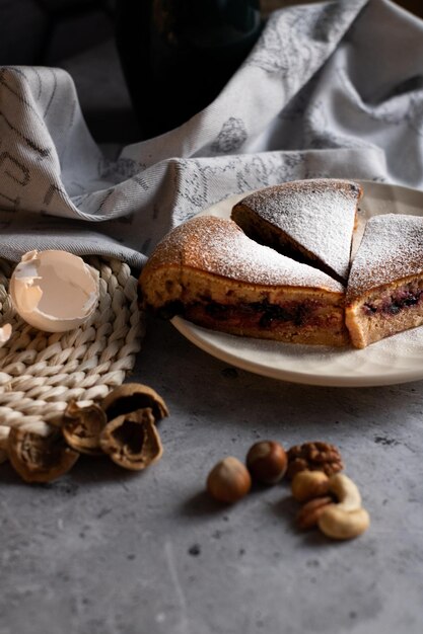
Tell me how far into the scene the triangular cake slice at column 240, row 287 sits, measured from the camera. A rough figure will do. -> 633 millimetres from the camera.
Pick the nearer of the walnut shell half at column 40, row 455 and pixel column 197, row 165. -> The walnut shell half at column 40, row 455 is closest.
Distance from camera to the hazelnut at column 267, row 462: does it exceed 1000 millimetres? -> nope
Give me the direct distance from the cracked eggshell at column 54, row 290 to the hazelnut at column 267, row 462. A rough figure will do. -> Estimated: 159 millimetres.
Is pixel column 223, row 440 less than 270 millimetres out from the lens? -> nope
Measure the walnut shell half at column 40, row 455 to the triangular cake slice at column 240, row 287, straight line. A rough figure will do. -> Approximately 138 millimetres.
